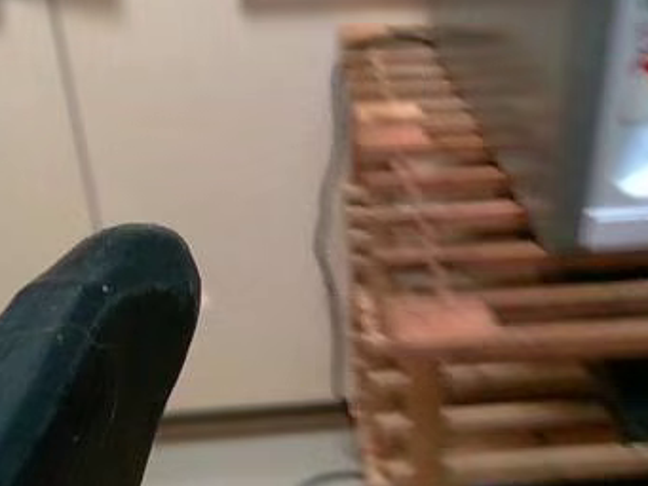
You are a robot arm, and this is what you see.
Give the 3D distance separating pixel (320, 230) and pixel (78, 264). Measure in centimetres.
Answer: 84.1
Which one is closer up, pixel (312, 63) or pixel (78, 264)?
Answer: pixel (78, 264)
Does pixel (420, 418) lie beyond 90 cm of the camera? Yes or no?
Answer: no
Need the closer of pixel (477, 344) and pixel (329, 133) to the camera.
Answer: pixel (477, 344)
